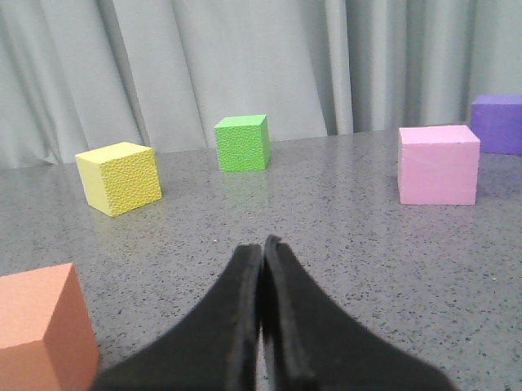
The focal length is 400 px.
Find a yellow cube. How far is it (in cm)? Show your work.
Pixel: (118, 173)
Edge pixels: (84, 188), (156, 169)
Size in pixels = √((156 − 84)² + (188 − 169)²) = 74 px
Real size ≈ 8.2 cm
Depth = focal length × real size ÷ size in pixels = 400 × 8.2 ÷ 74 = 44.3 cm
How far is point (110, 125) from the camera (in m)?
0.633
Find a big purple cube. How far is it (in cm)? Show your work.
Pixel: (495, 113)
Edge pixels: (496, 95), (496, 152)
Size in pixels = 152 − 95 = 57 px
Real size ≈ 7.2 cm
Depth = focal length × real size ÷ size in pixels = 400 × 7.2 ÷ 57 = 50.5 cm
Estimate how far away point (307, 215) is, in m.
0.375
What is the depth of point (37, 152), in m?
0.657
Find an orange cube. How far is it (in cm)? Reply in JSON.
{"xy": [50, 352], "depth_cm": 16.3}
